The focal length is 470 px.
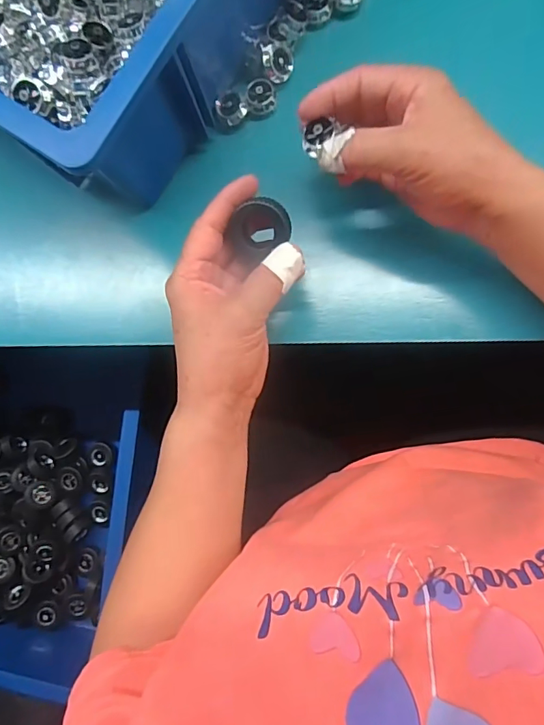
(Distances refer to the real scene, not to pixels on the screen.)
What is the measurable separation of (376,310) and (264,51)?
0.216 m

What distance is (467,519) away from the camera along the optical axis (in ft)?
0.903

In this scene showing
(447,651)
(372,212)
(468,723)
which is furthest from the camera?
(372,212)

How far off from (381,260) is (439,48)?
0.312 metres

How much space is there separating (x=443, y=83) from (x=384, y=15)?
33.7 centimetres

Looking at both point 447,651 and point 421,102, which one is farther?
point 421,102

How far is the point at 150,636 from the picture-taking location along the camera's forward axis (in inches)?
10.72

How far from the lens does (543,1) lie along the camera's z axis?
467 mm

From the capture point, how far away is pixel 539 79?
1.651 ft

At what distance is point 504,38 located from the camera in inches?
19.57

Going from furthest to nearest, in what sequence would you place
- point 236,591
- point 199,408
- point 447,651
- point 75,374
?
point 75,374 > point 199,408 > point 236,591 > point 447,651

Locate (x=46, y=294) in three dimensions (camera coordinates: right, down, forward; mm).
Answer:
(-185, -55, 385)

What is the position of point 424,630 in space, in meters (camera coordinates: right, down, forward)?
(0.064, 0.112, 0.191)

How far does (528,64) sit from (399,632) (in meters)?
0.566

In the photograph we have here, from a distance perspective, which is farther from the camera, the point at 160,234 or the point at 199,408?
the point at 160,234

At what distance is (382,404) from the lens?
562 millimetres

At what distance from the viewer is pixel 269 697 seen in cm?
18.2

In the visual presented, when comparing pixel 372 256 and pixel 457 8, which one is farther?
pixel 457 8

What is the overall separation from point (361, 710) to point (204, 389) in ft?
0.556

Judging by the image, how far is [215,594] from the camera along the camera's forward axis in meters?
0.246

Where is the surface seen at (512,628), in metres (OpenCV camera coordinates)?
(0.095, 0.106, 0.182)

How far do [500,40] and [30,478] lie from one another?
2.417 feet

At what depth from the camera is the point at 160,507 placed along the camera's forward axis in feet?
0.956
